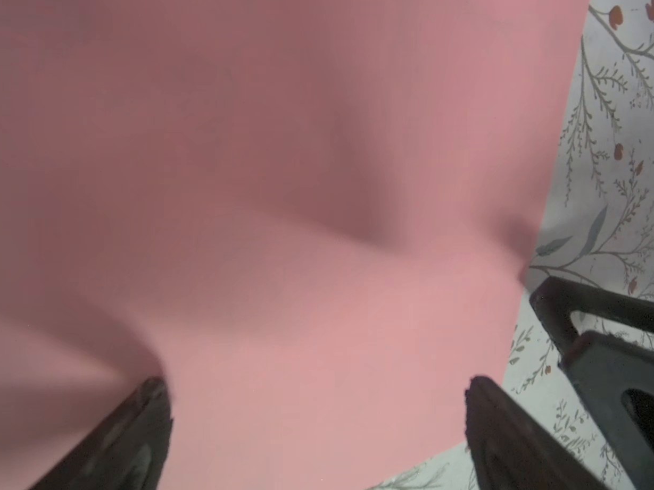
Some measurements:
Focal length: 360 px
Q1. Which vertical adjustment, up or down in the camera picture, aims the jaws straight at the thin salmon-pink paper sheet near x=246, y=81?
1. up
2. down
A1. 1.

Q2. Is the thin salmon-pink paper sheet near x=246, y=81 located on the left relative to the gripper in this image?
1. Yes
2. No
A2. 1.

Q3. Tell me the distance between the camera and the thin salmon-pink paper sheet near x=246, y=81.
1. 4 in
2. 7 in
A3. 1.

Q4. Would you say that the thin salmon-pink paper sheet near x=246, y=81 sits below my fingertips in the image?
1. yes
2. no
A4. 2.

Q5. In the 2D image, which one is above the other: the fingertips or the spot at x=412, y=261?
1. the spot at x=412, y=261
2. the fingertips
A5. 1.

